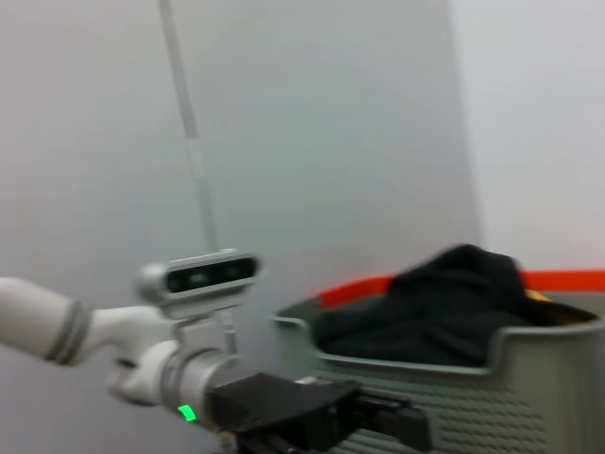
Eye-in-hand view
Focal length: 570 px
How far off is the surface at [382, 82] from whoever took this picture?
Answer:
77.4 centimetres.
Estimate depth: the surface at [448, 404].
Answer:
48.5 centimetres.
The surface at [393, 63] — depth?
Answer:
77.7 centimetres.
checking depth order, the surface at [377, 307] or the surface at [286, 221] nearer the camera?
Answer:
The surface at [377, 307].
